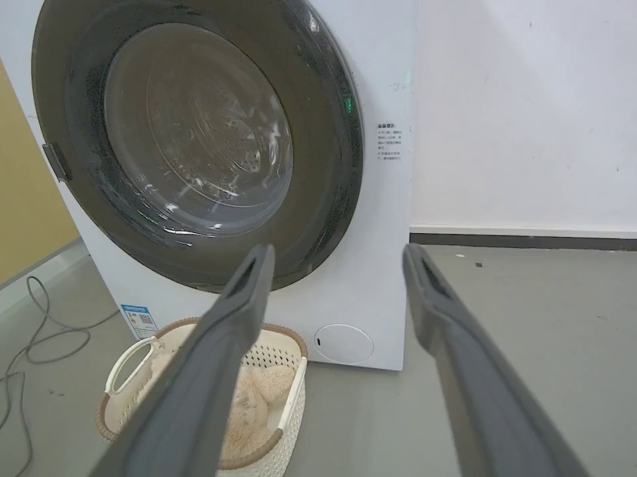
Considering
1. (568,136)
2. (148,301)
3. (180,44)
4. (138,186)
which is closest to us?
(180,44)

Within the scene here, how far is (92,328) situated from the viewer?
0.887m

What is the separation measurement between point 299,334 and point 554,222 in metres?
0.806

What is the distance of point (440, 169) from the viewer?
91.0cm

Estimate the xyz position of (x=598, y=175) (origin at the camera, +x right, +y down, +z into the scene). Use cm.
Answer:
(74.6, -16.9, 82.0)

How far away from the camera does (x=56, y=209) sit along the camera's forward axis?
1111 millimetres

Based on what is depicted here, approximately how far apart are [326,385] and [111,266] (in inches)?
19.31

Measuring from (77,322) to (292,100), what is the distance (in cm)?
91.8

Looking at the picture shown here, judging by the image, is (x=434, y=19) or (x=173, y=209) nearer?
(x=173, y=209)

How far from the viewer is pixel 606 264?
2.846 feet

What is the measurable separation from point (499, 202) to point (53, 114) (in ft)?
3.325

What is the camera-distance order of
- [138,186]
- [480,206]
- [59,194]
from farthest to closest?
[59,194]
[480,206]
[138,186]

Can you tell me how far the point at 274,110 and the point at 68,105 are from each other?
30.2 cm

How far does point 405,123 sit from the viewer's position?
1.280ft

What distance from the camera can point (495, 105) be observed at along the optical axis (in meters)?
0.796

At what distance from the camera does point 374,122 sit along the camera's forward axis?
0.400m

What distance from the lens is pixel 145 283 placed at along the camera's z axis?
66.0 centimetres

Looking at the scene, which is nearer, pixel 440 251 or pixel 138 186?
pixel 138 186

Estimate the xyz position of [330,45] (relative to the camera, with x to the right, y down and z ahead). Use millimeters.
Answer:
(12, -206, 342)

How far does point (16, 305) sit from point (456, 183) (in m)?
1.382

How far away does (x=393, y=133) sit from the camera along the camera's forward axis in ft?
1.310

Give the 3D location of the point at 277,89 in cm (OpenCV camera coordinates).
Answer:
(-4.9, -17.9, 39.2)
